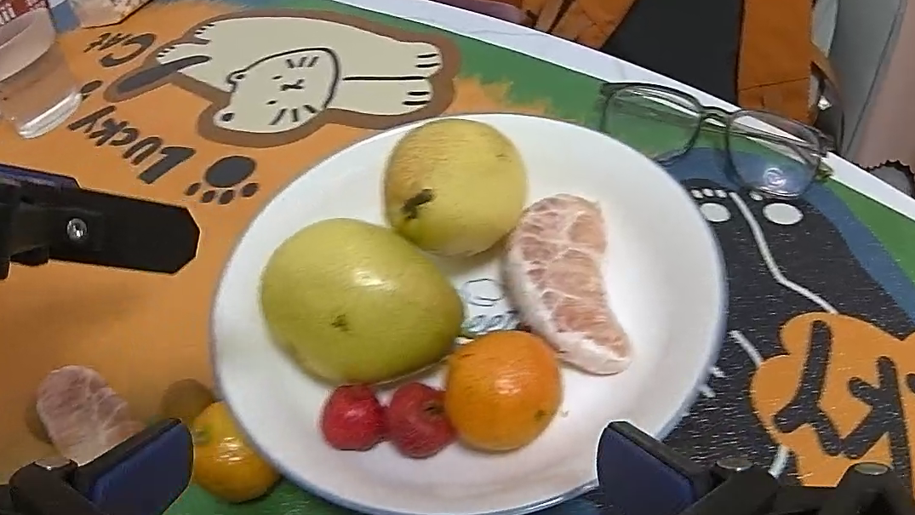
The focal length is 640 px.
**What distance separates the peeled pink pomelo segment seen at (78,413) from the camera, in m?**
0.25

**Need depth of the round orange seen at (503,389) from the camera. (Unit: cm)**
21

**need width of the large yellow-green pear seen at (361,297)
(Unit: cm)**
7

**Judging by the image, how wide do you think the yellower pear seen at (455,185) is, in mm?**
62

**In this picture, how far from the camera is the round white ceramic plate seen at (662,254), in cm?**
25

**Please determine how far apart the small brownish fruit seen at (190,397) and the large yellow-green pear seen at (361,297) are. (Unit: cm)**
9

